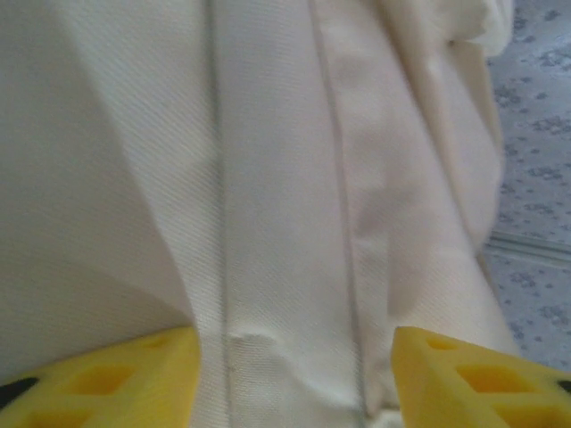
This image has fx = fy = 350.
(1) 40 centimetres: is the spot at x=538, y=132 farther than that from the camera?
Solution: yes
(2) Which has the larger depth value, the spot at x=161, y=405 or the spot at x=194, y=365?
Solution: the spot at x=194, y=365
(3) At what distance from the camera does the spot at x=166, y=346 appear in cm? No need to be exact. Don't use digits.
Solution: eight centimetres
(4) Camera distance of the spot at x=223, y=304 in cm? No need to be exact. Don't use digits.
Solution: nine centimetres
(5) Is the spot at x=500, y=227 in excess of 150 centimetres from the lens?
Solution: no
